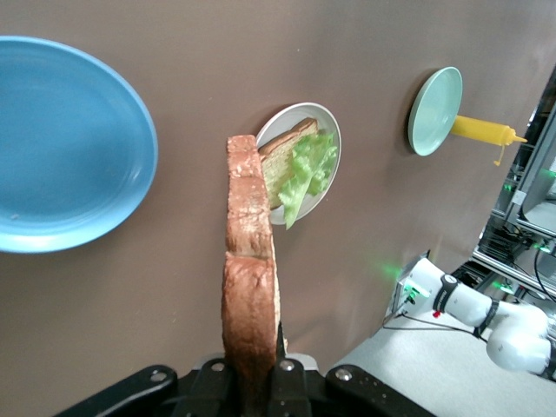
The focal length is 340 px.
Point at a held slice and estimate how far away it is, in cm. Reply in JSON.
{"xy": [250, 287], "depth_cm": 11.5}
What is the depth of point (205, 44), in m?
0.383
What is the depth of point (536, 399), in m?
1.264
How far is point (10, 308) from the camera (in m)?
0.365
